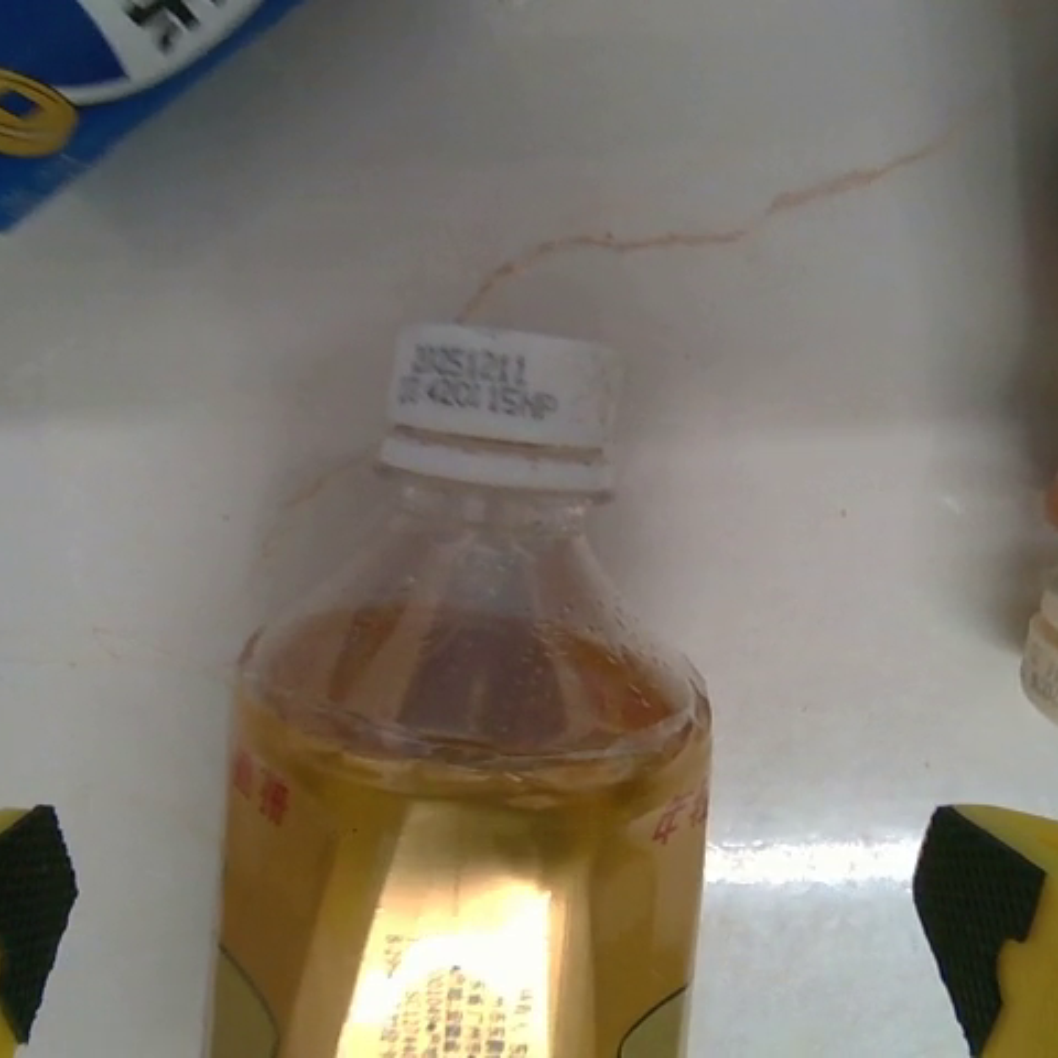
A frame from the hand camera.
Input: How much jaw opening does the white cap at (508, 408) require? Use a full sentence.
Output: From the image, the width of the white cap at (508, 408) is estimated at 1.8cm.
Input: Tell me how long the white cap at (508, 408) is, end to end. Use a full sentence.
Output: Measured along its longest side, the white cap at (508, 408) is about 2.8cm.
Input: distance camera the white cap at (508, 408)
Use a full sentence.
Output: The white cap at (508, 408) has a depth from the camera of 10.1cm.
